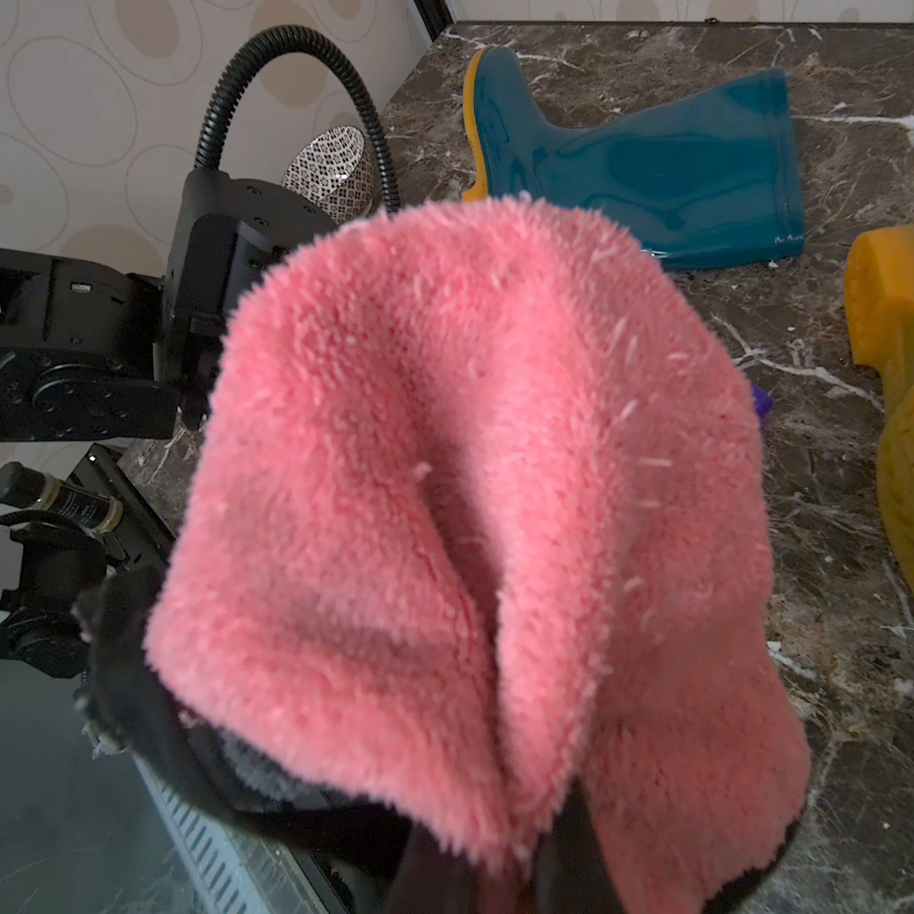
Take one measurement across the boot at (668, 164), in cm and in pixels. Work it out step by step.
True size ~ 27.2 cm
Edge pixels: (472, 149), (797, 174)
Size in the image = sqrt((797 - 472)**2 + (174 - 149)**2) = 326 px
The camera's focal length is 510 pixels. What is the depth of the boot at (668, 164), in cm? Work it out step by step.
Distance = focal length * true size / size in the image = 510 * 27.2 / 326 = 42.6 cm
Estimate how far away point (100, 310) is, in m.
0.245
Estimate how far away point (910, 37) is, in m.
0.425
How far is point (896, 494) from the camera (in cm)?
26.9
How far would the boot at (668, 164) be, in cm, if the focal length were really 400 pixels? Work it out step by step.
Distance = focal length * true size / size in the image = 400 * 27.2 / 326 = 33.4 cm
